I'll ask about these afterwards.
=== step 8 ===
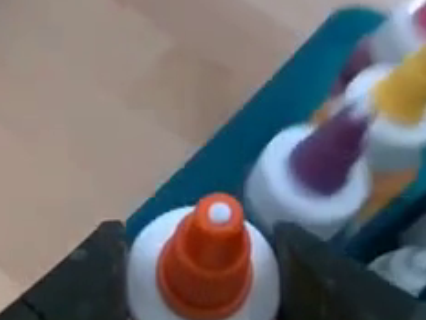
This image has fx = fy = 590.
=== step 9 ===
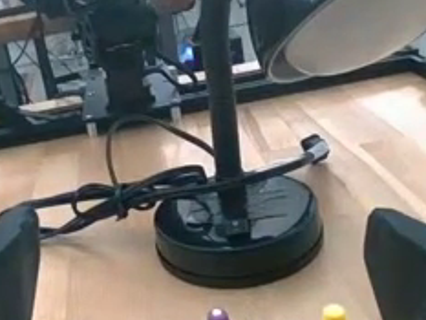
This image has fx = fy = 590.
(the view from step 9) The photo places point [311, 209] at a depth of 434 millimeters.
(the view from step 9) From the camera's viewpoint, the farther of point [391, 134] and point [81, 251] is point [391, 134].
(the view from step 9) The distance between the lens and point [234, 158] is 468 millimeters.
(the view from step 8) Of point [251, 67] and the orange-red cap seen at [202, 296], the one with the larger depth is point [251, 67].
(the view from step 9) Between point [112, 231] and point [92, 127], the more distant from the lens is point [92, 127].
